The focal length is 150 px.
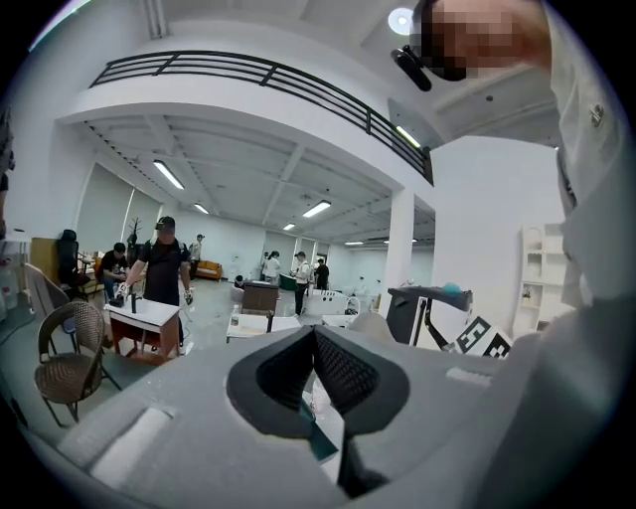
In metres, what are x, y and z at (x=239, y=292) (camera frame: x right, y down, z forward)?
(-2.022, 1.101, 3.749)

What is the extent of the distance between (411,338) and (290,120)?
2.270 metres

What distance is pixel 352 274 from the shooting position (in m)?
5.005

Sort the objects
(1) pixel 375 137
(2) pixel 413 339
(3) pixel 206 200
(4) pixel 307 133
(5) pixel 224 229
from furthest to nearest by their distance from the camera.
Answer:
(5) pixel 224 229, (3) pixel 206 200, (1) pixel 375 137, (4) pixel 307 133, (2) pixel 413 339

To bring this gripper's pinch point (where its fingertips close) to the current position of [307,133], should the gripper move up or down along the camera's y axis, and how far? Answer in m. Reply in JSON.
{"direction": "up", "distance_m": 1.227}

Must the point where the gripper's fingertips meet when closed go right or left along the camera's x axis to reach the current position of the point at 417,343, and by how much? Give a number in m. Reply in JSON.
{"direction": "right", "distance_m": 0.848}

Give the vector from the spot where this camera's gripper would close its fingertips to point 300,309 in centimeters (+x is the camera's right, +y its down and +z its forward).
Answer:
(-37.8, 145.3, 365.9)

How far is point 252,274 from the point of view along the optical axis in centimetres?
520.9

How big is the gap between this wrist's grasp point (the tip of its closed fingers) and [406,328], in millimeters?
1390

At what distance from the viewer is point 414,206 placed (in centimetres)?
228.6

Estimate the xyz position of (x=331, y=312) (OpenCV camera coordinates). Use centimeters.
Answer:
(49.6, 180.7, 427.8)

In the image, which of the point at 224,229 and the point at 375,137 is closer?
the point at 375,137

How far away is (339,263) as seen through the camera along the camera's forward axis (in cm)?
489.5

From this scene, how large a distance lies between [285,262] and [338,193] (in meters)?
2.995

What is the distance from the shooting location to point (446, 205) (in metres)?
2.031

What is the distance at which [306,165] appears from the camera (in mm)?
2184

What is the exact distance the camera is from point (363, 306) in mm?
4779

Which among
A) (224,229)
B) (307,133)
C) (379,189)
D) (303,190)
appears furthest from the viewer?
(224,229)

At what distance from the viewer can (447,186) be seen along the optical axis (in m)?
2.009

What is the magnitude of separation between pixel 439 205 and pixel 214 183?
4.738 meters

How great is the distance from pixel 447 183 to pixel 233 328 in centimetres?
370.2

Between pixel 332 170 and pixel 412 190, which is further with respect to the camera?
pixel 332 170

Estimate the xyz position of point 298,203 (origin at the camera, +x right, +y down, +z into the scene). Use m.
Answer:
(-0.416, -1.264, 3.753)

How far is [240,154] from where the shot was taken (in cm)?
200.3

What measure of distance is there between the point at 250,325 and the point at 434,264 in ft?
9.141

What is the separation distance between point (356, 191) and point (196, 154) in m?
3.015

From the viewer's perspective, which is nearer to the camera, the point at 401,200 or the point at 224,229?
the point at 401,200
